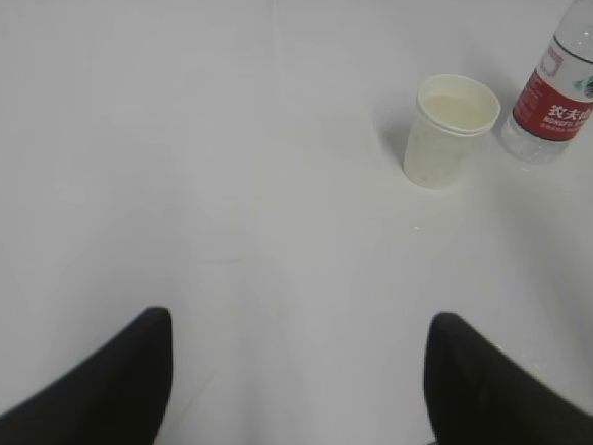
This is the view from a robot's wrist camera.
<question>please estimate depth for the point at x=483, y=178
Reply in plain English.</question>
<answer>From the lens, the point at x=483, y=178 is about 0.476m away.</answer>
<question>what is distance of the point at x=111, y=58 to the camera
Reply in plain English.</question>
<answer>The camera sees the point at x=111, y=58 at a depth of 0.546m.</answer>
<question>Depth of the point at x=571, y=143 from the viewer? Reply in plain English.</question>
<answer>The camera sees the point at x=571, y=143 at a depth of 0.516m.</answer>
